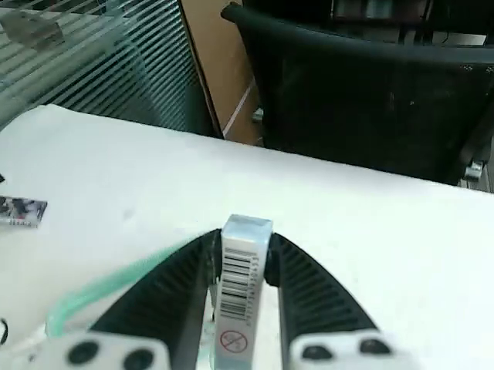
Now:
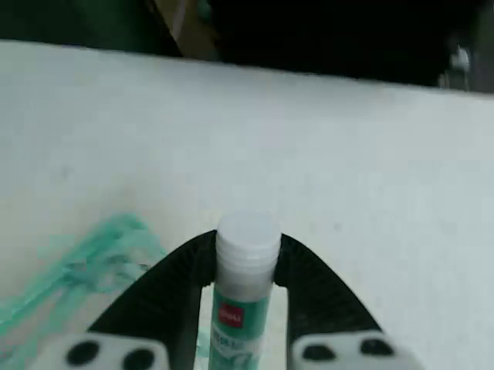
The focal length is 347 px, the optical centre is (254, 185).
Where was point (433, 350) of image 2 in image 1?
out of view
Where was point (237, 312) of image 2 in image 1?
moved
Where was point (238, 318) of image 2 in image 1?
moved
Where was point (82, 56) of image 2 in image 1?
[158, 130]
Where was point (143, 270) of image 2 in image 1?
hidden
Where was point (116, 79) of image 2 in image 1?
[183, 148]
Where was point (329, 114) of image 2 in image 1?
[353, 192]
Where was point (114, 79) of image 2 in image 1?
[181, 148]
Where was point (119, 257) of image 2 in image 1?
hidden
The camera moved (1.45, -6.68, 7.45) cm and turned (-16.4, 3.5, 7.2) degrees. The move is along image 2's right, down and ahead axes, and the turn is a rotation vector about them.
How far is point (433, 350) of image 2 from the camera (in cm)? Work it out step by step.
In image 1: out of view, so can't triangulate
Estimated depth ~ 32.6 cm
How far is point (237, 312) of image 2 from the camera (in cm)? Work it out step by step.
In image 1: it moved, so can't triangulate
Estimated depth ~ 13.3 cm
